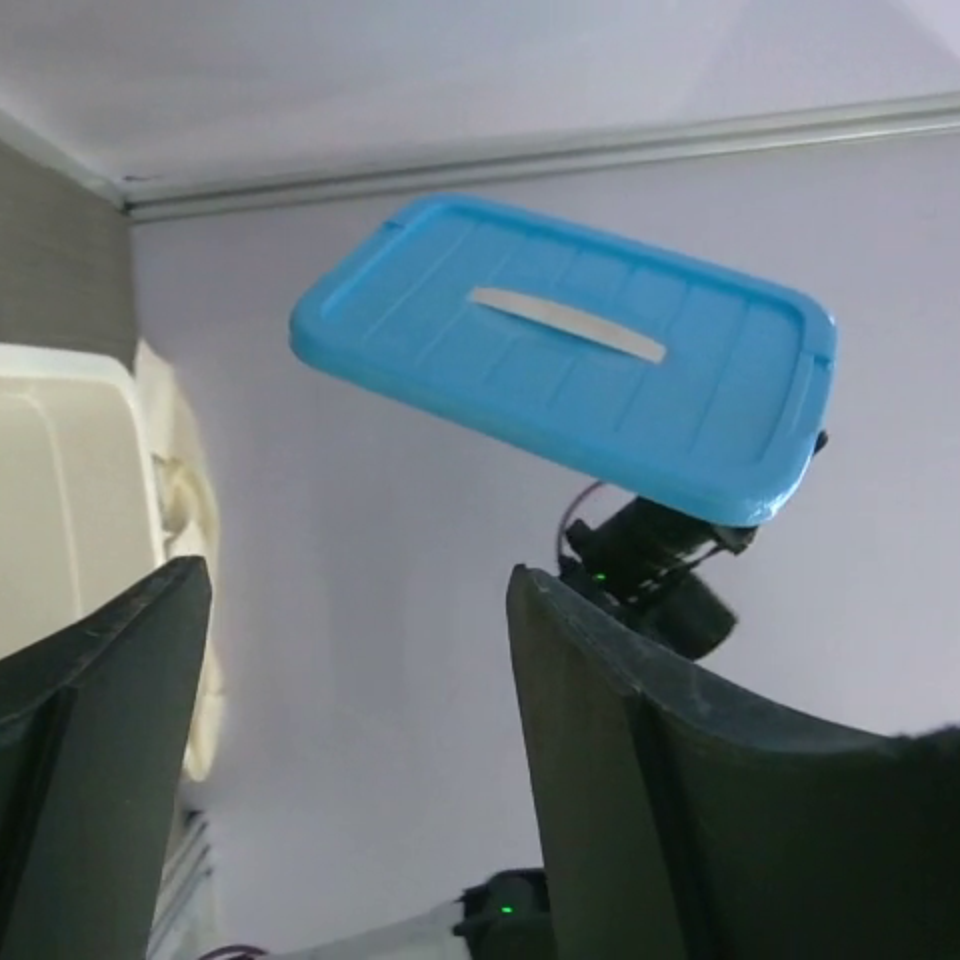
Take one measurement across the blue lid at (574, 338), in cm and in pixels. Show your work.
Physical span ≈ 32.5 cm
Opposite edges: (354, 254), (817, 432)
Span in the image = √((817 − 354)² + (432 − 254)²) = 496 px
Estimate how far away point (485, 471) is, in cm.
88.7
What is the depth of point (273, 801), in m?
0.952
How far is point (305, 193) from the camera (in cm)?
87.2
